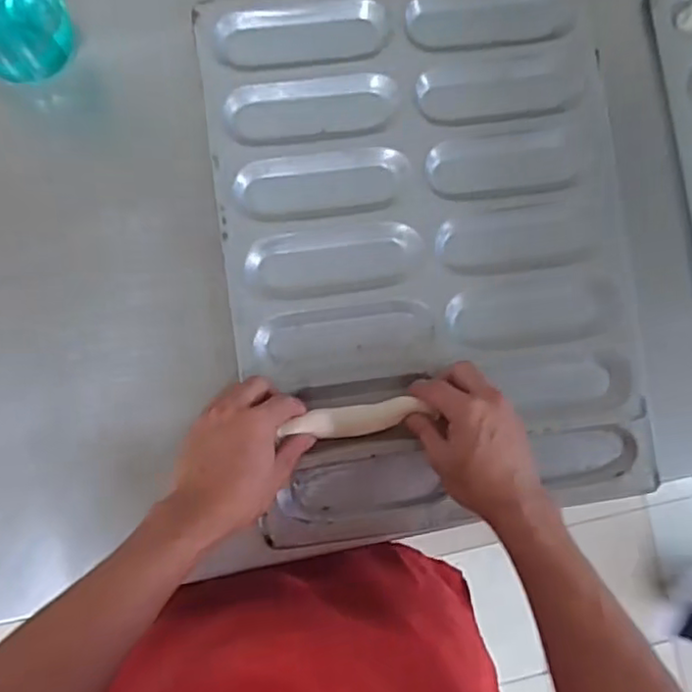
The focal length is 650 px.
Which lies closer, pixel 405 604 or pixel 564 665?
pixel 564 665

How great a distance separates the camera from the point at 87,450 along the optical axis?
1.854ft

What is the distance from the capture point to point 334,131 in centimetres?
57.7

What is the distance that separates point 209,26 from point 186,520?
1.366 ft

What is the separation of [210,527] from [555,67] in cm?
48.6

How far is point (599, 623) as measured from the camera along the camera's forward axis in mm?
411

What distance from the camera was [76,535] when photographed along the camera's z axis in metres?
0.560

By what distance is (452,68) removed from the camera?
0.577 m

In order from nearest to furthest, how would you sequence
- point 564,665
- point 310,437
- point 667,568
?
point 564,665
point 310,437
point 667,568

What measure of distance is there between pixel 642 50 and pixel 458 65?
17.9 centimetres

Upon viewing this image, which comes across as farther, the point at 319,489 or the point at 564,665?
the point at 319,489

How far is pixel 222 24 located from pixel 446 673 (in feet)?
1.844

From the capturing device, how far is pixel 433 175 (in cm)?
57.5

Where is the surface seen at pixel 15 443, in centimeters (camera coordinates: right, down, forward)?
(-27.5, 8.4, 57.1)

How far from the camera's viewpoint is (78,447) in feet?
1.861

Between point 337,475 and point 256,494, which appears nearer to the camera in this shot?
point 256,494

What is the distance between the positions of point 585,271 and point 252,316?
0.296 m

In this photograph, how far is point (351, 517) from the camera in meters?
0.572

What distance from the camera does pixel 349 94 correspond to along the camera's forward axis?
22.66 inches

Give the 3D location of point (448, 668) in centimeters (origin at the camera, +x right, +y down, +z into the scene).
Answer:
(8.1, 25.0, 49.3)

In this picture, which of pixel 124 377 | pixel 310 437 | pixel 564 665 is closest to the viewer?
pixel 564 665

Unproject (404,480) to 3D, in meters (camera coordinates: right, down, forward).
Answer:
(0.053, 0.119, 0.567)

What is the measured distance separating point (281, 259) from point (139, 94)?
0.736 ft
